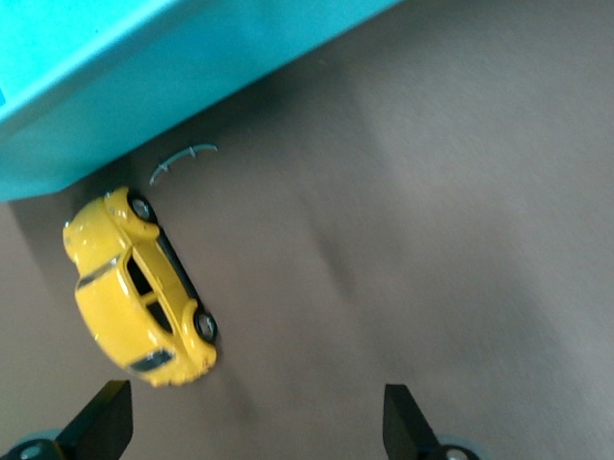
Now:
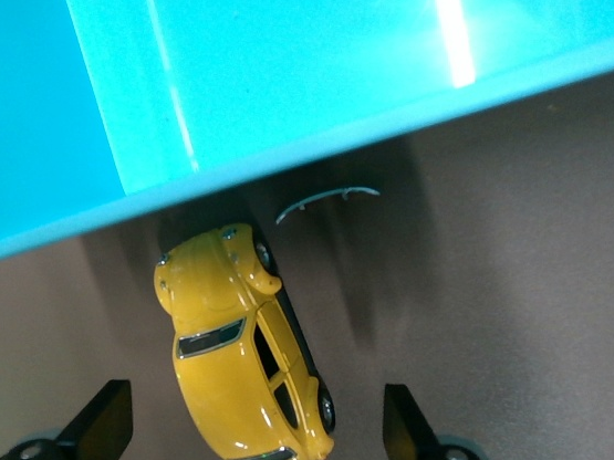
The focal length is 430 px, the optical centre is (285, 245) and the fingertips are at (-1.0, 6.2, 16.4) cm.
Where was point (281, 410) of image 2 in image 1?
[155, 320]
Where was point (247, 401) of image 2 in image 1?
[125, 314]
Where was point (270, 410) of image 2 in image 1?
[144, 319]
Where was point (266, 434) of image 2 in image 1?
[144, 339]
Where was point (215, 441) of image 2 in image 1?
[110, 350]
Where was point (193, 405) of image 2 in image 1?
[90, 324]
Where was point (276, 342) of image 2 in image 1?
[149, 270]
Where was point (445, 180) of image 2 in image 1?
[259, 130]
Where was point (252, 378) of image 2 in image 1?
[127, 296]
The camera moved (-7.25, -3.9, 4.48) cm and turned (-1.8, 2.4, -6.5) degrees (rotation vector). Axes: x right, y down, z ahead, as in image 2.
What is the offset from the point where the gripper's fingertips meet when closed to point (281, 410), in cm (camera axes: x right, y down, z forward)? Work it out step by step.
Match in image 1: (155, 320)
Lens distortion: small
With the camera's turn undone = (155, 320) rotated by (1.8, -2.4, 6.5) degrees = (129, 291)
Shift in x = 129 - 281 = -152 px
Pixels from centre = 129 - 285 = -156 px
Depth = (focal length × move right - pixels from centre × move ahead) / shift = (430 × (-7.25) - (-156) × 4.48) / (-152) = (-3117.5 - (-698.88)) / (-152) = -2418.62 / (-152) = 15.9 cm
Right of the camera = (x - centre x) × depth / focal length = (281 - 285) × 15.9 / 430 = -0.1 cm
Down from the camera = (y - centre y) × depth / focal length = (410 - 245) × 15.9 / 430 = 6.1 cm
Offset = (right, down, depth) - fingertips = (-0.1, 6.1, 15.9) - (-1.0, 6.2, 16.4) = (0.9, -0.1, -0.5) cm
Is that point where the fingertips would close? yes
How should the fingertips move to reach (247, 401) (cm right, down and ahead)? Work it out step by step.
Match in image 1: (125, 314)
Lens distortion: small
With the camera's turn undone = (125, 314) rotated by (1.8, -2.4, 6.5) degrees = (99, 282)
Shift in x = 99 - 247 = -148 px
Pixels from centre = 99 - 285 = -186 px
Depth = (focal length × move right - pixels from centre × move ahead) / shift = (430 × (-7.25) - (-186) × 4.48) / (-148) = (-3117.5 - (-833.28)) / (-148) = -2284.22 / (-148) = 15.4 cm
Right of the camera = (x - centre x) × depth / focal length = (247 - 285) × 15.4 / 430 = -1.4 cm
Down from the camera = (y - centre y) × depth / focal length = (401 - 245) × 15.4 / 430 = 5.6 cm
Offset = (right, down, depth) - fingertips = (-1.4, 5.6, 15.4) - (-1.0, 6.2, 16.4) = (-0.4, -0.6, -1.0) cm
Is that point where the fingertips would close? yes
